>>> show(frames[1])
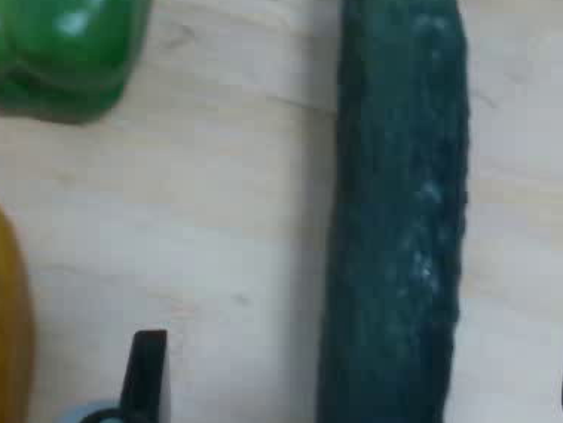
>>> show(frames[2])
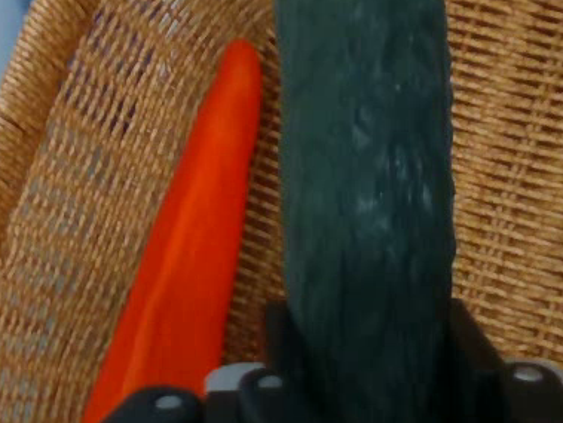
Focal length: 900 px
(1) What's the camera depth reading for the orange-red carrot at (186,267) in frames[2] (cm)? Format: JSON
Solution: {"value_cm": 31.9}
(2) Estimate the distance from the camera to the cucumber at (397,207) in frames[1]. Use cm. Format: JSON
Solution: {"value_cm": 25.3}
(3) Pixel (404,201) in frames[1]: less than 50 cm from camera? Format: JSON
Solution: {"value": true}
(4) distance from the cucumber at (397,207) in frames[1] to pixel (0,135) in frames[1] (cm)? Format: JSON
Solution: {"value_cm": 13.5}
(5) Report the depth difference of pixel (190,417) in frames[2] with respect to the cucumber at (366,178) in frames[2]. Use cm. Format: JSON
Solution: {"value_cm": -2.6}
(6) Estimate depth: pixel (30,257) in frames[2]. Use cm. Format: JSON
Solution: {"value_cm": 36.1}
